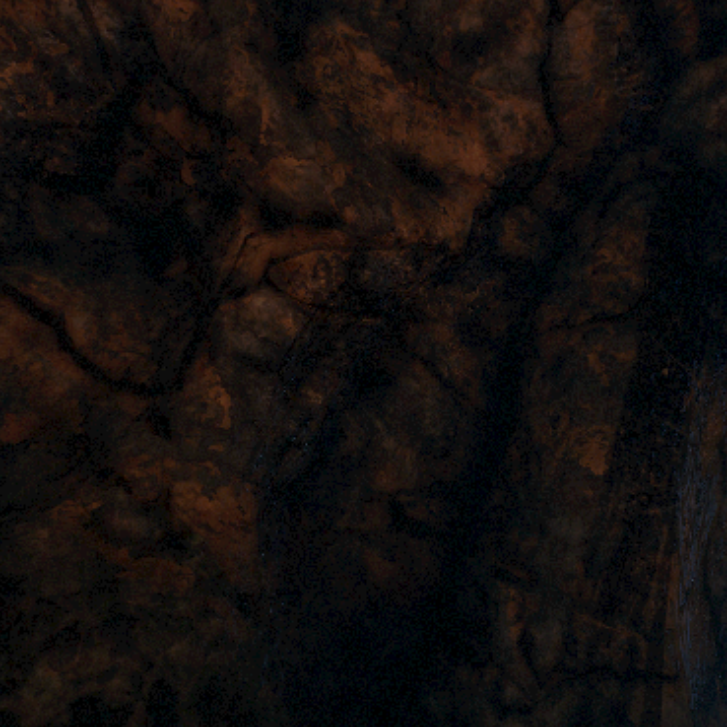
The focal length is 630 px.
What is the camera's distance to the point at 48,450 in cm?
357

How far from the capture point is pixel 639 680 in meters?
3.90

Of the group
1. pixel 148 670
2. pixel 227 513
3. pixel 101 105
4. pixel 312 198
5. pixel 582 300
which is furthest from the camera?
pixel 582 300

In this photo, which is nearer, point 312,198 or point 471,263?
point 312,198

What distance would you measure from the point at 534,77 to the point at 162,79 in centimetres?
246

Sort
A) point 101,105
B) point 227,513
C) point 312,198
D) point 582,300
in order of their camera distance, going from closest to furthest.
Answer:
1. point 227,513
2. point 312,198
3. point 101,105
4. point 582,300

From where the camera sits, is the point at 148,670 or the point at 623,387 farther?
the point at 623,387

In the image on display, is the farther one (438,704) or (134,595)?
(438,704)

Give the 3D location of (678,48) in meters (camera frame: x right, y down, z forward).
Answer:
(2.43, -2.44, 4.41)

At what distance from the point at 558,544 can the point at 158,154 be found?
3653mm

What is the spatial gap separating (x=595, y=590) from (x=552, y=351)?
5.42 ft

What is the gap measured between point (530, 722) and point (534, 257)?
3.25 meters

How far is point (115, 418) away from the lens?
361cm

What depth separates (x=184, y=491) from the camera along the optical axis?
3303 millimetres

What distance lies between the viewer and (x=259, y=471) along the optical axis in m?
3.83

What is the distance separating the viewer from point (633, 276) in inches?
176

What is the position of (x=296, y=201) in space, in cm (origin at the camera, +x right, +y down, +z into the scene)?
(-39, -100, 385)

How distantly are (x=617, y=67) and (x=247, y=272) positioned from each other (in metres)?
3.02

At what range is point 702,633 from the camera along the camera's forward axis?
17.4 feet

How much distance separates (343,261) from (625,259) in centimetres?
221

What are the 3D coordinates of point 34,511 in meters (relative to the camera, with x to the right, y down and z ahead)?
(-1.50, 0.66, 3.21)

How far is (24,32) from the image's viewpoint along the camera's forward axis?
3.79m

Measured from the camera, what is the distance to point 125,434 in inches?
136
